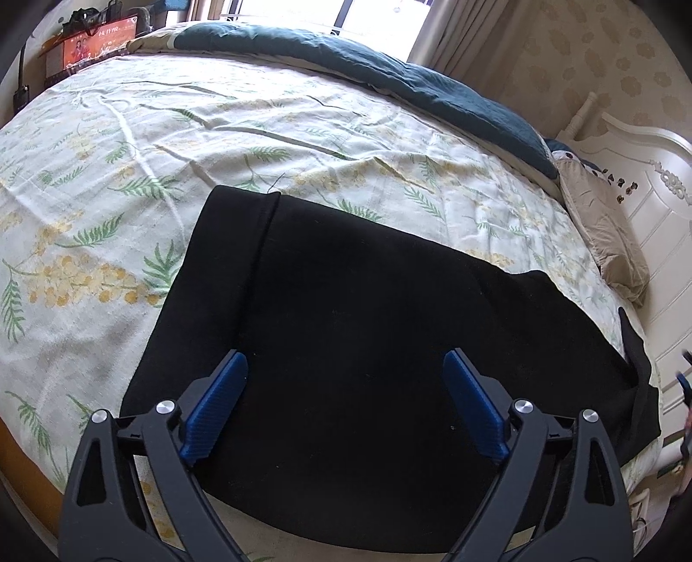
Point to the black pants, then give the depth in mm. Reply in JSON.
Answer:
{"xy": [359, 346], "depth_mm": 118}

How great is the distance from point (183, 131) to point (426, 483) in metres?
0.34

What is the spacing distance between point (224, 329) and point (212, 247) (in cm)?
4.2

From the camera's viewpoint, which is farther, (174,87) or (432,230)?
(174,87)

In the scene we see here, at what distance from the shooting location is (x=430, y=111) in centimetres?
54.5

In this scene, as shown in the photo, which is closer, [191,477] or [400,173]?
[191,477]

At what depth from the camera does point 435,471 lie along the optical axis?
0.10 m

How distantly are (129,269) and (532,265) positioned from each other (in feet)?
1.29

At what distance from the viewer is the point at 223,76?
35.1 centimetres

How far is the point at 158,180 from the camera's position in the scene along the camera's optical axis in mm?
150

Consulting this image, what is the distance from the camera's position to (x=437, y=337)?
13.5 centimetres

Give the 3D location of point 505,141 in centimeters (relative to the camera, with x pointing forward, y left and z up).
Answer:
(55.5, -43.4, 37.8)

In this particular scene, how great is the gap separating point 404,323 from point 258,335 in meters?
0.07

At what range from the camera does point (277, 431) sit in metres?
0.09

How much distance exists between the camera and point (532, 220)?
15.62 inches

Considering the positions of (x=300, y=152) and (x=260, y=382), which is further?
(x=300, y=152)

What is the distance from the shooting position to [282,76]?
0.42 meters

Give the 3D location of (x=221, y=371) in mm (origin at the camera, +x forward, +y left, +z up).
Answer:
(85, 45, -33)

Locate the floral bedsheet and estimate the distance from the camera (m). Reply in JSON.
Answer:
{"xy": [130, 173], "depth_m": 0.146}
